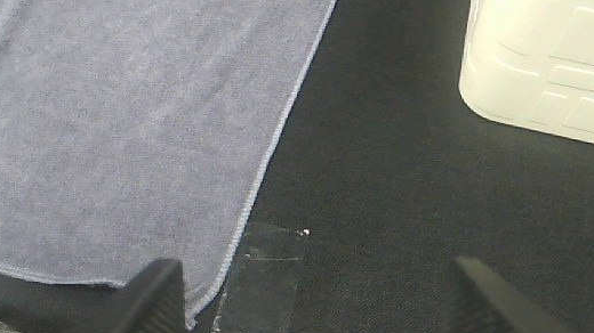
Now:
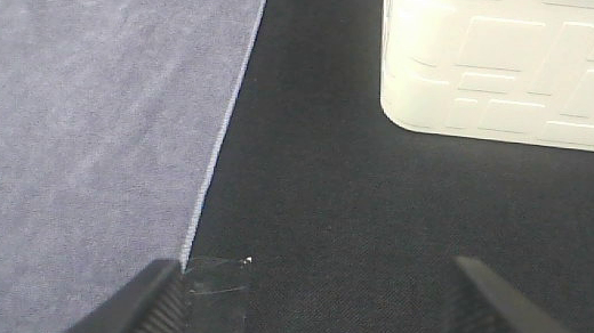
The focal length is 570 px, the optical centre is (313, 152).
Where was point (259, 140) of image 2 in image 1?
[328, 112]
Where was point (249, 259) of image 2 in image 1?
[306, 231]
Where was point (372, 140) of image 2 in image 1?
[445, 125]
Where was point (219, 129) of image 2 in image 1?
[289, 95]
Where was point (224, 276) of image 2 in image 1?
[280, 245]
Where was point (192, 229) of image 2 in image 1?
[253, 194]
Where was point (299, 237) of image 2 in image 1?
[359, 216]
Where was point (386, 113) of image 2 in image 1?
[464, 98]
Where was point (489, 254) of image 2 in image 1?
[556, 260]
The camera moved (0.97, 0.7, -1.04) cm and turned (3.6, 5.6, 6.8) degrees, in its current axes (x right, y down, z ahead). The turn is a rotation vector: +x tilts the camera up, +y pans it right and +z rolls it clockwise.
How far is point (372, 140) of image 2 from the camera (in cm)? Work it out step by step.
In image 1: (445, 125)
Lens distortion: small
With the camera's turn undone = (445, 125) rotated by (-3.6, -5.6, -6.8) degrees = (385, 149)
Disparity in x = 385 - 372 = 13 px
Pixels from centre = 385 - 313 = 72 px
Depth = (focal length * move right - pixels from centre * move ahead) / disparity = (570 * 0.97 - 72 * (-1.04)) / 13 = (552.9 - (-74.88)) / 13 = 627.78 / 13 = 48.3 cm
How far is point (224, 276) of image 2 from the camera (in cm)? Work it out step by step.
In image 1: (280, 245)
Lens distortion: small
With the camera's turn undone = (280, 245) rotated by (-3.6, -5.6, -6.8) degrees = (237, 290)
Disparity in y = 290 - 276 = 14 px
Pixels from centre = 290 - 152 = 138 px
Depth = (focal length * move down - pixels from centre * move ahead) / disparity = (570 * 0.7 - 138 * (-1.04)) / 14 = (399 - (-143.52)) / 14 = 542.52 / 14 = 38.8 cm
